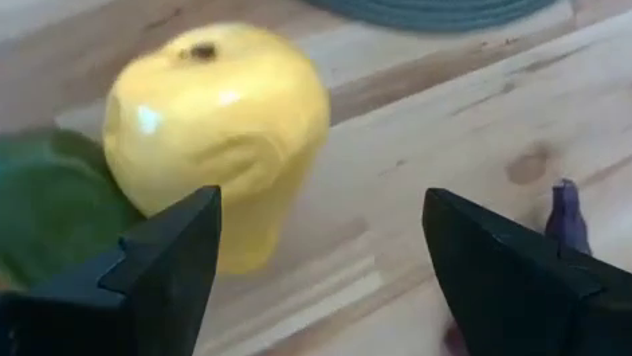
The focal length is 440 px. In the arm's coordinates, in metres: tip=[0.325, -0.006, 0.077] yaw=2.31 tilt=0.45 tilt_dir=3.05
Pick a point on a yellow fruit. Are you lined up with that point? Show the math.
Yellow fruit: pixel (216, 139)
Going straight down, the gripper lands at: (284, 185)
Offset right in the picture ≈ -0.023 m
Offset up in the picture ≈ 0.016 m
Picture right, in the arm's axes = (cos(yaw), sin(yaw)) = (cos(2.31), sin(2.31)) = (-0.674, 0.739)
Picture up, in the arm's axes = (-sin(yaw), cos(yaw)) = (-0.739, -0.674)
Move = offset right × picture right + offset up × picture up = -0.023 × (-0.674, 0.739) + 0.016 × (-0.739, -0.674) = (0.004, -0.028) m
Goal = tip + move = (0.325, -0.006) + (0.004, -0.028) = (0.329, -0.034) m
Length of the move = √(0.004² + (-0.028)²) = 0.028 m
Lined up (within 0.02 m)? 0.028 ≥ 0.02, so no
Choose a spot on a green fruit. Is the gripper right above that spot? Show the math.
Green fruit: pixel (34, 206)
Going straight down, the gripper lands at: (284, 185)
Offset right in the picture ≈ -0.078 m
Offset up in the picture ≈ -0.005 m
Picture right, in the arm's axes = (cos(yaw), sin(yaw)) = (cos(2.31), sin(2.31)) = (-0.674, 0.739)
Picture up, in the arm's axes = (-sin(yaw), cos(yaw)) = (-0.739, -0.674)
Move = offset right × picture right + offset up × picture up = -0.078 × (-0.674, 0.739) + (-0.005) × (-0.739, -0.674) = (0.056, -0.054) m
Goal = tip + move = (0.325, -0.006) + (0.056, -0.054) = (0.381, -0.060) m
Length of the move = √(0.056² + (-0.054)²) = 0.078 m
Lined up (within 0.02 m)? 0.078 ≥ 0.02, so no
